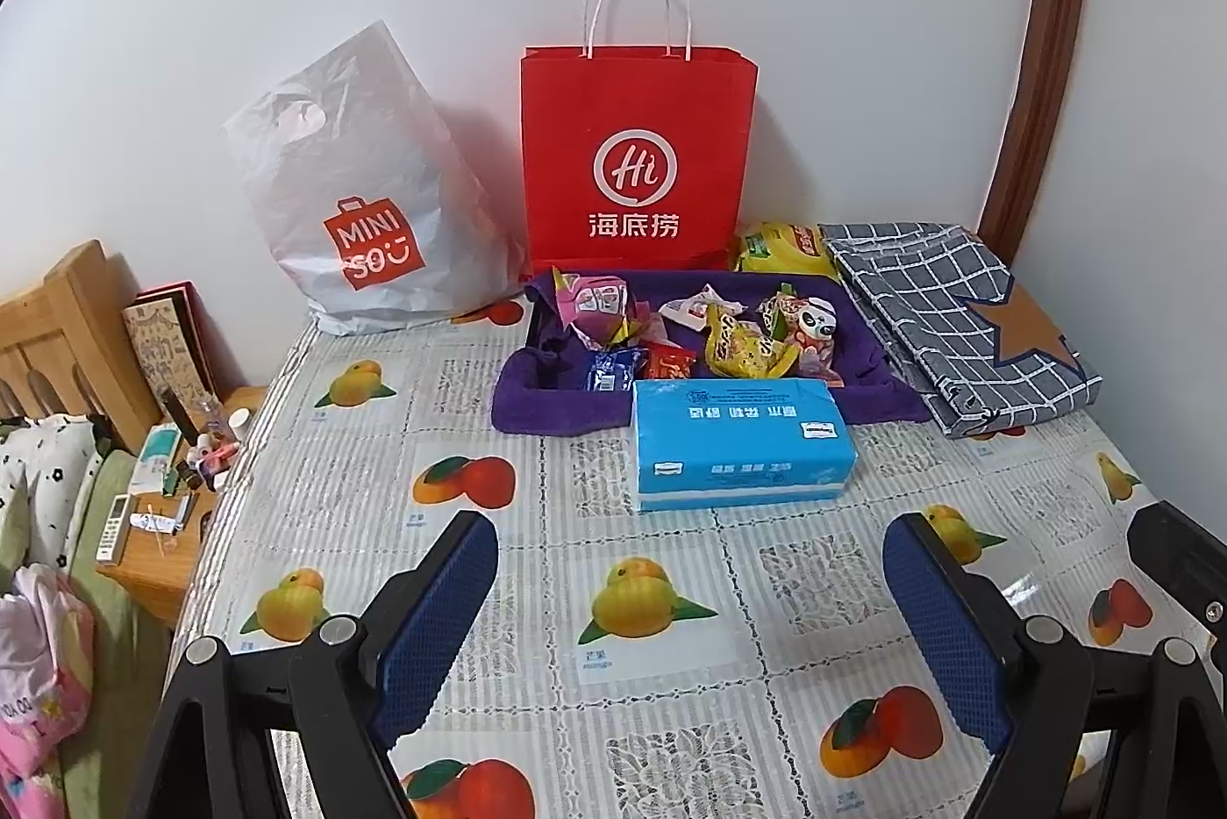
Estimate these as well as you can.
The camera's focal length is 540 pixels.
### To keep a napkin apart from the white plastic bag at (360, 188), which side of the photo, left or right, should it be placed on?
right

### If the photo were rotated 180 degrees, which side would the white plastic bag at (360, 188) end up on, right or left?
right

